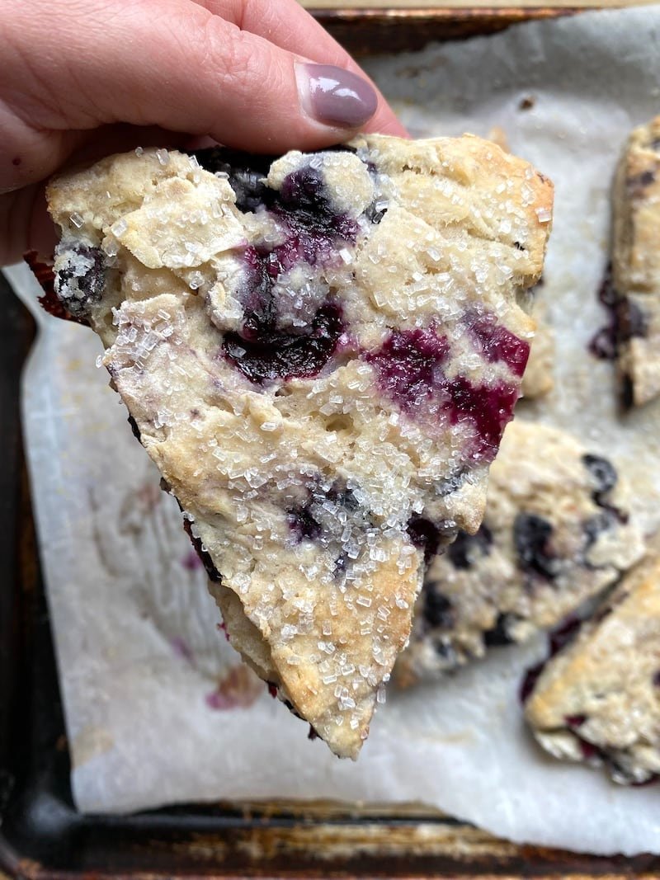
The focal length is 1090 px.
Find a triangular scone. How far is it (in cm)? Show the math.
Position in the image: (313, 373)
Edges: (290, 153), (356, 751)
Size in the image = √((356 − 290)² + (751 − 153)²) = 602 px
Real size ≈ 10.5 cm
Depth = focal length × real size ÷ size in the image = 1090 × 10.5 ÷ 602 = 19.0 cm
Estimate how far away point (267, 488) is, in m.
0.19
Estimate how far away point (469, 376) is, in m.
0.19
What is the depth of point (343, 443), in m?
0.19
